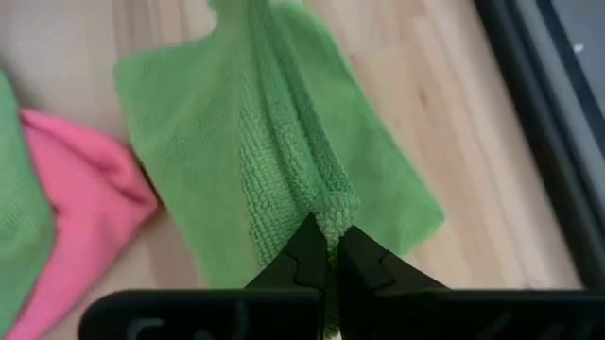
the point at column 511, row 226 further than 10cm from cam yes
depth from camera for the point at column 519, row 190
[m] Roughly 0.219m.
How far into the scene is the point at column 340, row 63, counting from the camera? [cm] 22.0cm or so.
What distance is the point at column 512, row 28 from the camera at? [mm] I'd estimate 225mm.
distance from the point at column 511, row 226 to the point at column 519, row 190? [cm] roughly 2.7cm
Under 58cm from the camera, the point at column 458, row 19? yes
